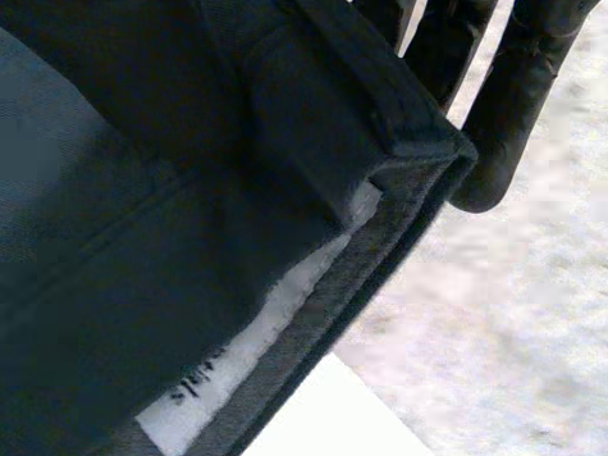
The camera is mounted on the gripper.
What's the distance between the point at (476, 219) and the point at (568, 114) in centimeters? Leave out the unit.
14.2

Depth to the point at (580, 276), please. Report lengths in centimeters. Leave out the unit.
50.8

depth of the point at (397, 333)
Report lengths in centimeters. Leave out the unit.
58.9

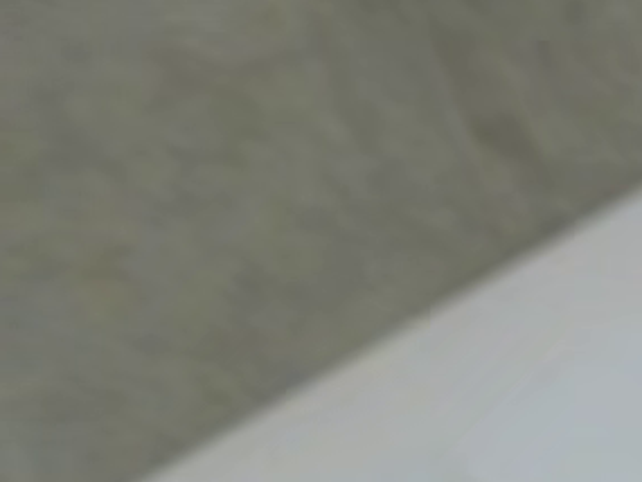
What's the distance between the point at (118, 154) and the point at (242, 332) in centimeters? Leave out the unit.
16.9

Depth to the point at (571, 199), please. Report lengths in centimeters. Leave out the unit.
74.2

depth of the point at (352, 244)
Report lengths in centimeters. Leave out the unit.
71.9

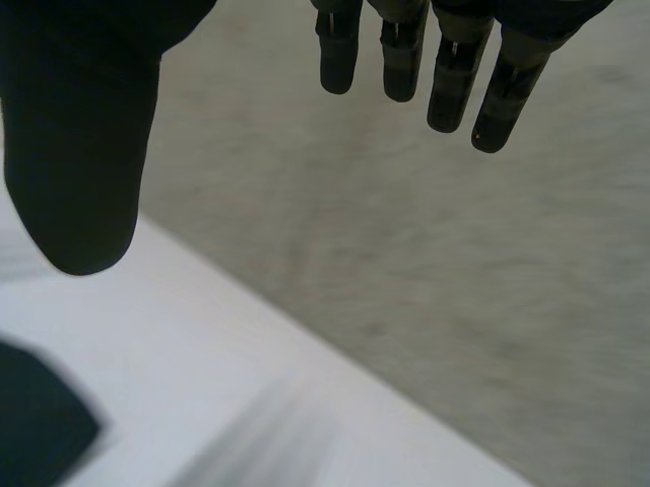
What's the distance between the point at (343, 318) and the point at (169, 333) in centimeters? Leave out the unit.
28.9

Depth to the point at (313, 331), please. Report lengths in centimeters. Leave out the unit.
70.0

depth of the point at (317, 132)
Report lengths in centimeters. Leave out the unit.
66.7

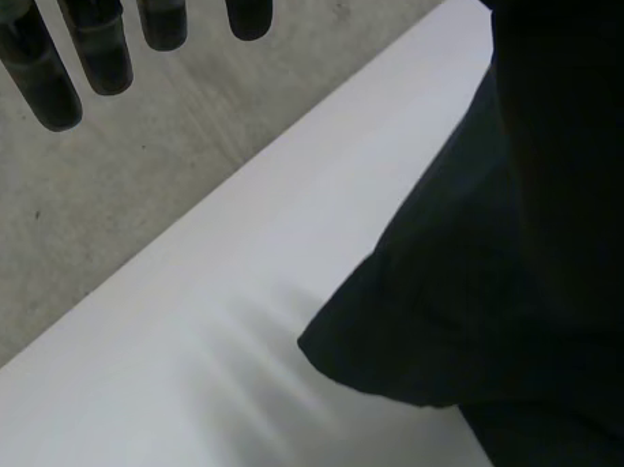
What's the distance between the point at (326, 247) and the point at (305, 206) in centimeters? Leave out the unit.
7.7

Depth to the point at (101, 402), please. Report lengths in centimeters. Leave out the unit.
37.5

depth of the point at (191, 249)
Report lengths in centimeters. Leave out the unit.
50.7

